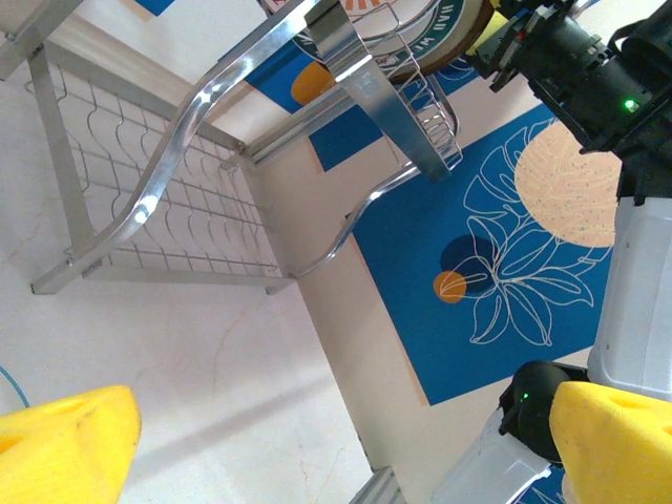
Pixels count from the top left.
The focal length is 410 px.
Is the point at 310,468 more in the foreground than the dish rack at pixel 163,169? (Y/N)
N

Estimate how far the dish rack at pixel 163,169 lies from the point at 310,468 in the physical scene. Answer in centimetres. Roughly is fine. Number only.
48

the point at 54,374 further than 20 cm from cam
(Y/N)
Y

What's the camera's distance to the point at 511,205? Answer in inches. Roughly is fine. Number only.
30

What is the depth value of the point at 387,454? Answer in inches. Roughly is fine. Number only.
32

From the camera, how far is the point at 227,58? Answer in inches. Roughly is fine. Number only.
12

